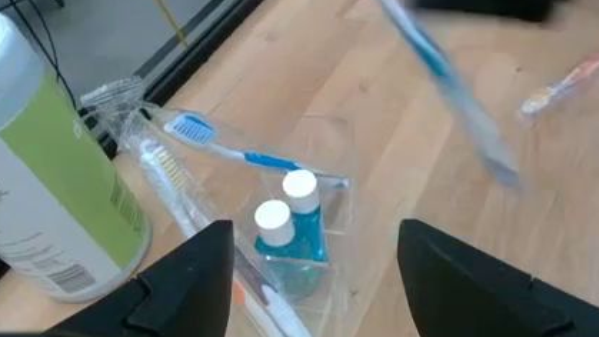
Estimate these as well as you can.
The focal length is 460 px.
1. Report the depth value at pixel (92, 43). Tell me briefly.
Somewhere near 2289 mm.
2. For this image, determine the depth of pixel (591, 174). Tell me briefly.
381 mm from the camera.
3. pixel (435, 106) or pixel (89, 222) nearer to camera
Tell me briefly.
It looks like pixel (89, 222) is nearer.
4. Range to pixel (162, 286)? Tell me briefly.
Around 71 mm.
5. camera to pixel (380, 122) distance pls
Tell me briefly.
451 mm.
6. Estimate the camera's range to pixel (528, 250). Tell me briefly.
Its depth is about 349 mm.
